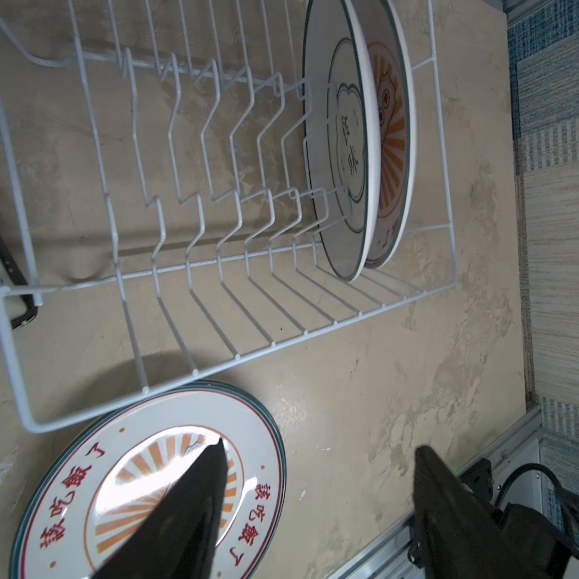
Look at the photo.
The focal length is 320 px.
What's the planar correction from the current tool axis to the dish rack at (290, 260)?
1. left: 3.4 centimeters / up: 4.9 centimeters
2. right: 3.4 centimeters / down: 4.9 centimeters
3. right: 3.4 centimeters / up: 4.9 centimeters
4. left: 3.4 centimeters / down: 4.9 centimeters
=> 4
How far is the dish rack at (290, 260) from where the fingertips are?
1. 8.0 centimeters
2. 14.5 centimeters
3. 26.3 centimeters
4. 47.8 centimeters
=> 3
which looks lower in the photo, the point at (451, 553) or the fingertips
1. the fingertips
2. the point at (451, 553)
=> 2
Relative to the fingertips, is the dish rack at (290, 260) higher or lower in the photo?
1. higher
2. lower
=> 1
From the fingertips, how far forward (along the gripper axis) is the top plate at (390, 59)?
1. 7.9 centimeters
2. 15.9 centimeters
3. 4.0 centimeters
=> 2
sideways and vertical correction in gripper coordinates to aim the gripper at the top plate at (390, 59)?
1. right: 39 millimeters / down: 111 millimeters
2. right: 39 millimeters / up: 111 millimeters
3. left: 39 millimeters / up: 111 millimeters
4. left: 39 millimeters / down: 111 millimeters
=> 2
